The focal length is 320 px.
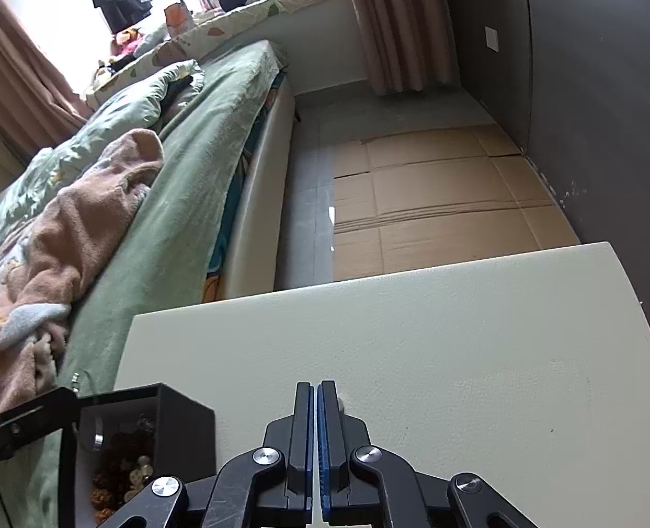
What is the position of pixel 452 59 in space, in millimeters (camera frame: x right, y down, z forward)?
(592, -975, 1201)

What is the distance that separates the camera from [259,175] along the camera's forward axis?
0.74m

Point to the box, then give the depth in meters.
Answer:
(186, 421), 0.158 meters

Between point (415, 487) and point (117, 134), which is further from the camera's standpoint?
point (117, 134)

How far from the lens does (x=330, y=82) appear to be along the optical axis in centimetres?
142.4

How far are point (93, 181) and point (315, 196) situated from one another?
71.6 cm

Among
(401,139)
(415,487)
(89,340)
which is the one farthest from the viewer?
(401,139)

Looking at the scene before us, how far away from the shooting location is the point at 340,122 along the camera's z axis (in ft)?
4.36

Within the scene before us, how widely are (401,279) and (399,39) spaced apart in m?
1.34

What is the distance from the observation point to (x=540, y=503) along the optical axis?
105 millimetres

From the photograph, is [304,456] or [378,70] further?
[378,70]

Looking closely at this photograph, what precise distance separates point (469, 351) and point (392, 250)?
0.64m

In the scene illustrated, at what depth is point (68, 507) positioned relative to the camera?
0.11m

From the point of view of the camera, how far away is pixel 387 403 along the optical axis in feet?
0.56

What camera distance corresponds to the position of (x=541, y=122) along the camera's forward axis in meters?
0.73

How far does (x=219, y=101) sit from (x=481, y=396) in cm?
75.7

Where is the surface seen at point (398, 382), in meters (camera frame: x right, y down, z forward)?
(0.044, 0.068, 0.176)

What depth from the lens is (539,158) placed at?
808 millimetres
